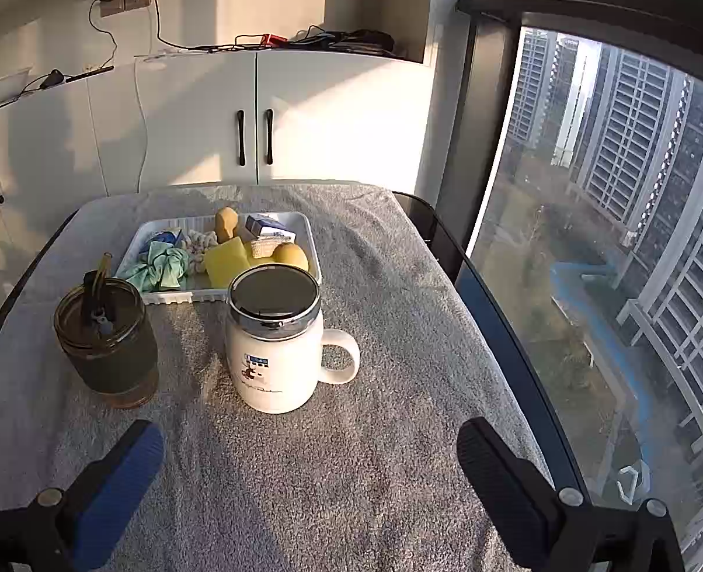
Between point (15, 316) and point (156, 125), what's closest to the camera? Point (15, 316).
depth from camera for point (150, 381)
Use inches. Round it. About 12 in.
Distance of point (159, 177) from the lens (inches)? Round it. About 29 in.
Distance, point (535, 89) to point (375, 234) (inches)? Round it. About 23 in.
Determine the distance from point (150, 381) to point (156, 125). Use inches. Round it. About 24 in.
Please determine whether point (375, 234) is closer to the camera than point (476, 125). Yep.
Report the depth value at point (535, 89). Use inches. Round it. About 27 in.
